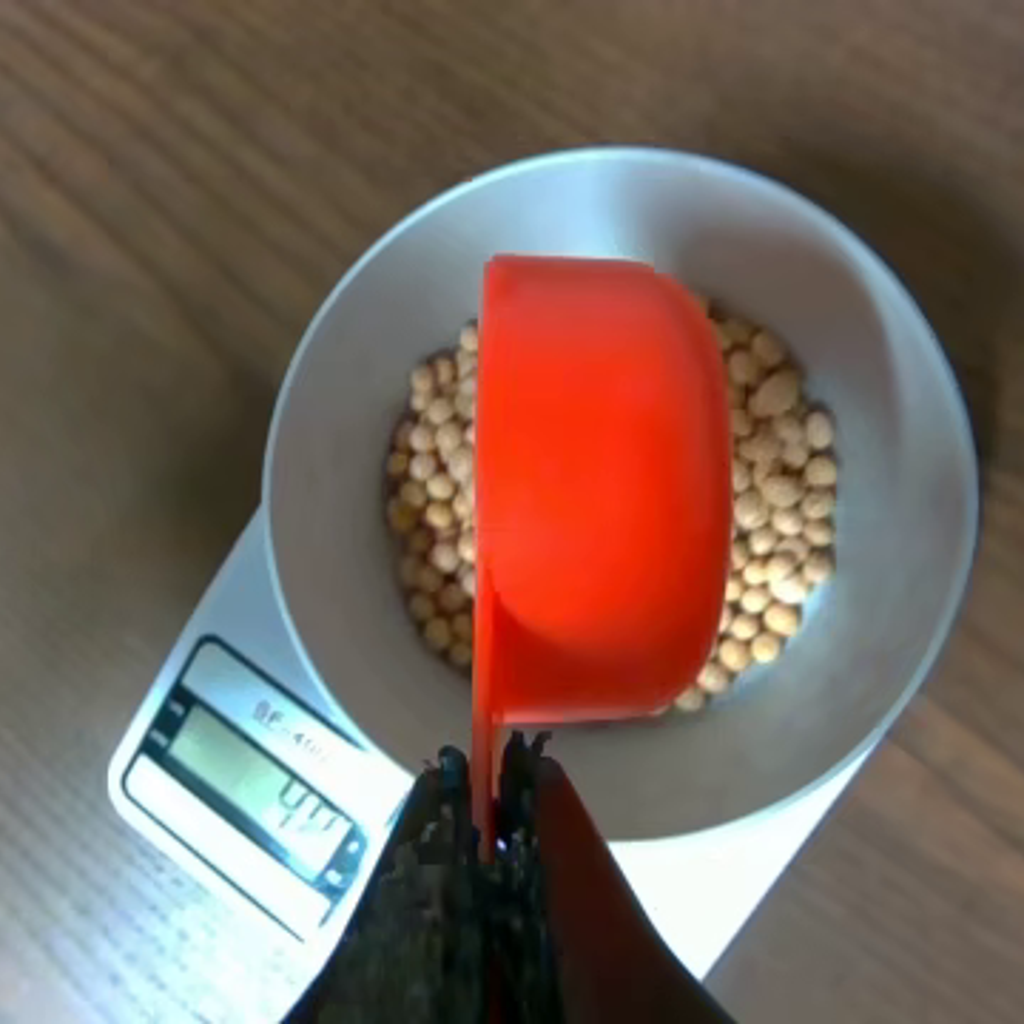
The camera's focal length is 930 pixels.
- proximity winner the bowl at column 678, row 772 vs the white scale at column 248, row 780: bowl
- the scoop at column 601, row 473 aperture needed (centimeters): 2.7
